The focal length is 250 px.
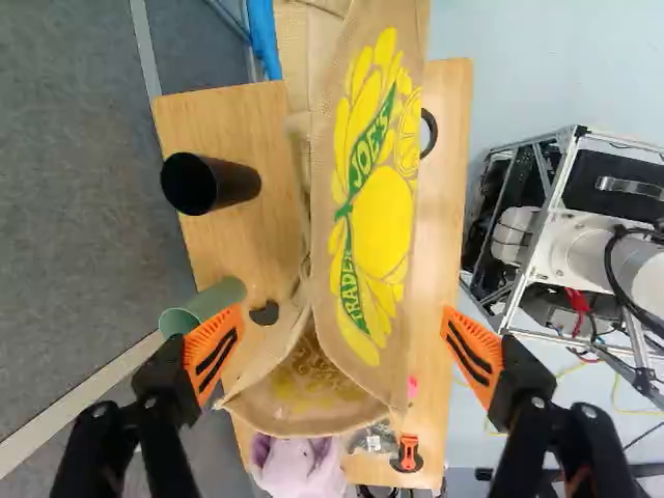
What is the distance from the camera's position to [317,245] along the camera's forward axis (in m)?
0.221

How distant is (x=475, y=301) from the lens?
86.6 cm

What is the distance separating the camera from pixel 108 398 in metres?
0.431

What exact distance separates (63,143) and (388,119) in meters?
0.501

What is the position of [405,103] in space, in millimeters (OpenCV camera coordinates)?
(83, -206, 332)

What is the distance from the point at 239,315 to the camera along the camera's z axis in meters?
0.173

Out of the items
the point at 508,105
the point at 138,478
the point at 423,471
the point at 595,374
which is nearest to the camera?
the point at 138,478

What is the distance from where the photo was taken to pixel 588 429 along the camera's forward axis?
0.092m

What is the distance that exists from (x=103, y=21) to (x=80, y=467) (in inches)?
27.51

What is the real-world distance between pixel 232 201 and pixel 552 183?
2.364ft

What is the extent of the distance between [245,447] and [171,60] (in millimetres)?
1075

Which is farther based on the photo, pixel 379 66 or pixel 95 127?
pixel 95 127

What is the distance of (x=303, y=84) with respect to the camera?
0.666 ft

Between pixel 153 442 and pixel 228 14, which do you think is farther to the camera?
pixel 228 14

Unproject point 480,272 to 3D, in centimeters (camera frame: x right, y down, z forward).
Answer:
(48.6, 5.2, 87.8)

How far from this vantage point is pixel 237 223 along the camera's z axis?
54.4 cm

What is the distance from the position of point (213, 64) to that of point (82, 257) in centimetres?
69.0

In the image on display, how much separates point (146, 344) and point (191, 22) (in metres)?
0.831

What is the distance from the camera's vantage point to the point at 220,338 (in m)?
0.147

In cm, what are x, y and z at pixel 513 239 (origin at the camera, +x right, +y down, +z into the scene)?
(50.4, -5.5, 73.7)

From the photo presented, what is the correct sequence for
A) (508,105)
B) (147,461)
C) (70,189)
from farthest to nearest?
(508,105) → (70,189) → (147,461)

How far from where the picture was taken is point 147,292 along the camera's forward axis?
0.517 m

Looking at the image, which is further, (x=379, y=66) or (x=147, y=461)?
(x=379, y=66)
